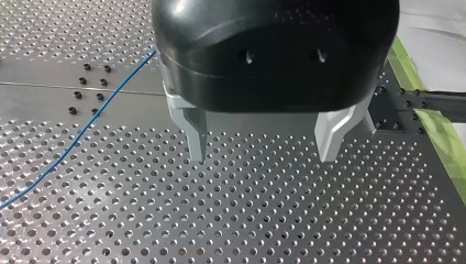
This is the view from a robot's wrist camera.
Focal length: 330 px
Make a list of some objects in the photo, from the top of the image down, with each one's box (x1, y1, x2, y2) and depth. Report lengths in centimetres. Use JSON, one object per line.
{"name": "green tape", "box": [388, 37, 425, 90], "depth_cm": 63.8}
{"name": "black metal bracket", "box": [368, 63, 466, 134], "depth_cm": 55.7}
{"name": "green tape", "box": [415, 109, 466, 205], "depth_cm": 52.4}

